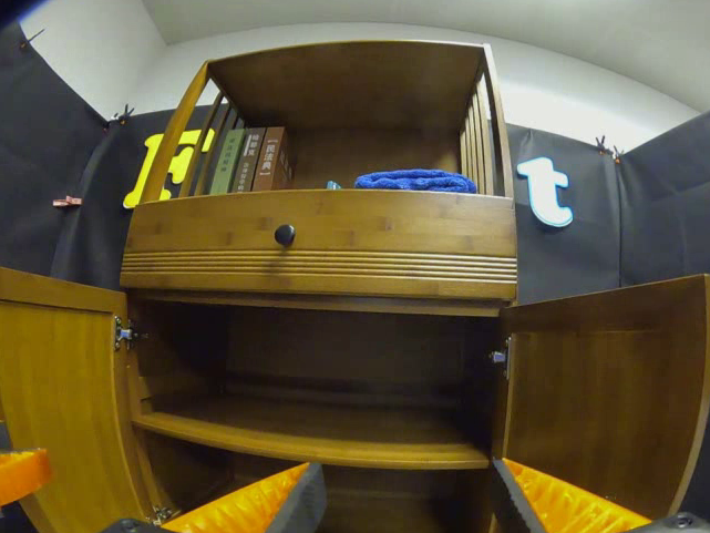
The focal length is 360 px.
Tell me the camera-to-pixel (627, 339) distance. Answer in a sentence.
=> Pixel (627, 339) has a depth from the camera of 0.177 meters.
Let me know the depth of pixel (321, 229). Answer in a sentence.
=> The depth of pixel (321, 229) is 0.405 meters.
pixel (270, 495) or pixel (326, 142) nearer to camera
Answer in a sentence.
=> Of pixel (326, 142) and pixel (270, 495), the one nearer the lens is pixel (270, 495).
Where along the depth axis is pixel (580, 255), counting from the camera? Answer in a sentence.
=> The depth of pixel (580, 255) is 0.956 meters.
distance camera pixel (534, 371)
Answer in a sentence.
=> Along the camera's viewing axis, pixel (534, 371) is 0.307 meters out.
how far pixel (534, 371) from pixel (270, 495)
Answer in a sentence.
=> Measured in 3D, the distance from pixel (534, 371) to pixel (270, 495) is 0.296 meters.
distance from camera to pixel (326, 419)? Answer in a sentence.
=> Looking through the camera, pixel (326, 419) is about 0.560 meters away.
